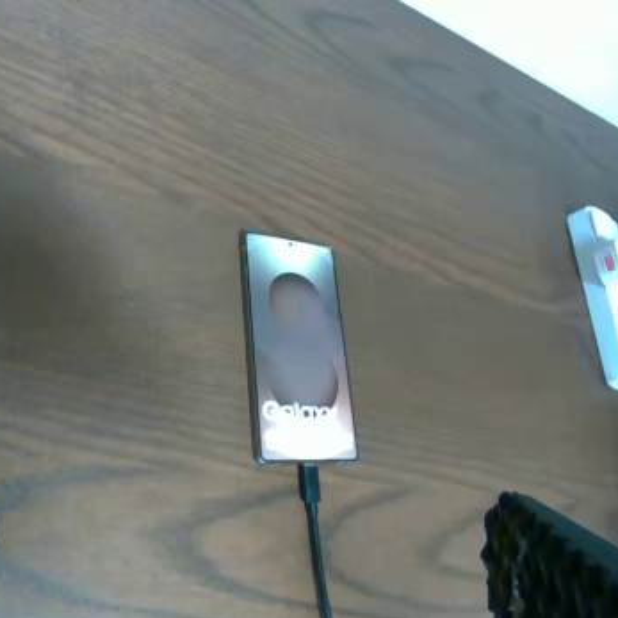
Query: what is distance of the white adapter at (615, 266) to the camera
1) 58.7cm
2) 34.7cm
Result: 1
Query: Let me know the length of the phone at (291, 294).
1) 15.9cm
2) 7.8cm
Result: 1
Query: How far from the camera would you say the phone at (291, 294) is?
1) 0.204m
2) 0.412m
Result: 2
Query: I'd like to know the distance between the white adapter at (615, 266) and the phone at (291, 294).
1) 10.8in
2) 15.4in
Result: 2
